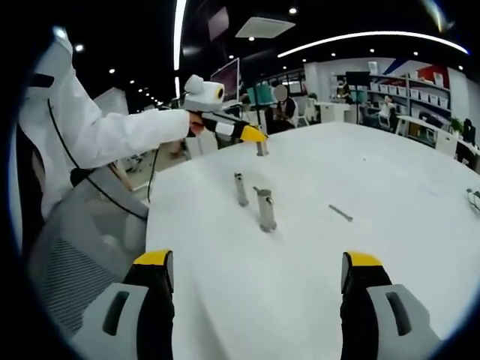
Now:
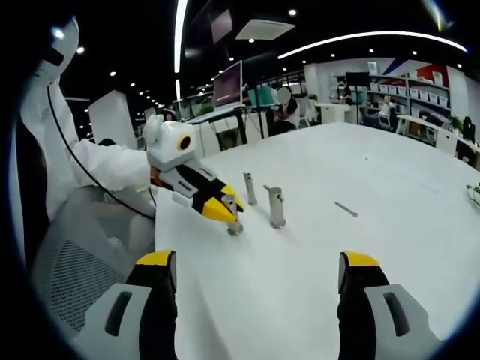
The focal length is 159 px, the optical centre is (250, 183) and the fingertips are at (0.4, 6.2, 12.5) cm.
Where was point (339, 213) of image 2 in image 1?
[333, 216]
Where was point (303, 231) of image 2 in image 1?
[295, 234]
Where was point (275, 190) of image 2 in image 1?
[265, 192]
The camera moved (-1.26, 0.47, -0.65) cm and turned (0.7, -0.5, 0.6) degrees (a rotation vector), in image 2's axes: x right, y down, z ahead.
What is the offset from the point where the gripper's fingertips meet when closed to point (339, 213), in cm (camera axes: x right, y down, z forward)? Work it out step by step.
In image 1: (333, 216)
Lens distortion: too large to triangulate
Depth by eye ≈ 24.0 cm
Right of the camera ≈ 15.4 cm
Down from the camera ≈ 5.2 cm
Offset = (right, down, depth) - fingertips = (15.4, 5.2, 24.0) - (0.4, 6.2, 12.5) = (15.0, -1.0, 11.5) cm
Between the fingers? no
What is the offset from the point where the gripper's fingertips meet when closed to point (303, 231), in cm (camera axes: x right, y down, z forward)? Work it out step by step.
In image 1: (295, 234)
Lens distortion: small
With the camera's turn undone = (295, 234) rotated by (-0.7, 0.5, -0.6) degrees = (297, 236)
Parallax in x = 297 - 303 = -6 px, too small to triangulate
Depth by eye ≈ 22.7 cm
Right of the camera ≈ 8.1 cm
Down from the camera ≈ 7.3 cm
Offset = (right, down, depth) - fingertips = (8.1, 7.3, 22.7) - (0.4, 6.2, 12.5) = (7.7, 1.1, 10.2) cm
Between the fingers? no
